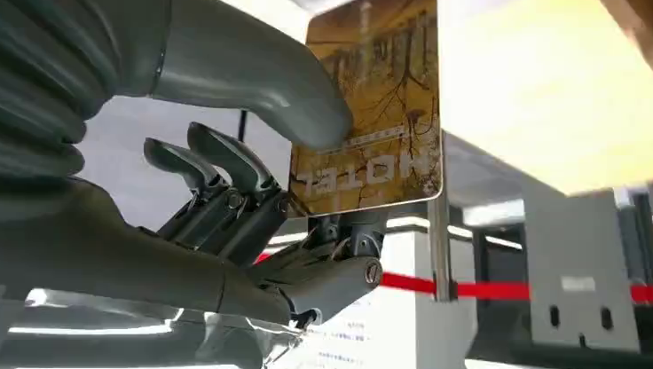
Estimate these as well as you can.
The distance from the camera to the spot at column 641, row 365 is 73.0 centimeters.
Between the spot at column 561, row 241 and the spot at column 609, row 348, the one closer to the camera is the spot at column 609, row 348.
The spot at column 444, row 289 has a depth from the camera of 128.0 centimeters.
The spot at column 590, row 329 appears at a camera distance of 79.9 centimeters.
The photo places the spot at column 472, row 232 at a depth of 345.5 centimeters.
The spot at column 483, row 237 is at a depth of 343.0 centimeters.
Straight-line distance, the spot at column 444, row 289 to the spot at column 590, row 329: 51.3 centimeters.
